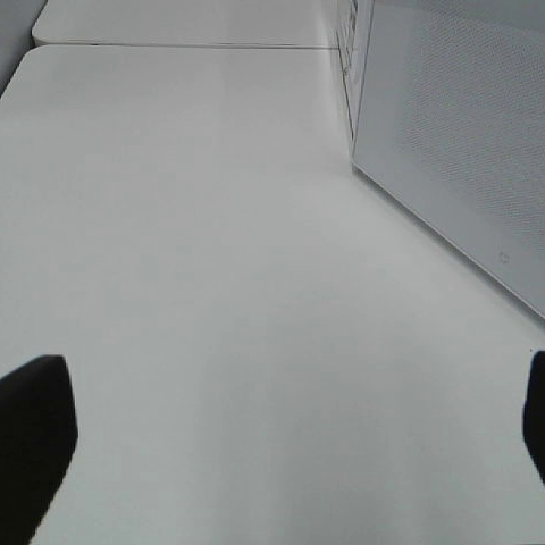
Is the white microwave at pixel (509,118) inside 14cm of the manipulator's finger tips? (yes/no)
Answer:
no
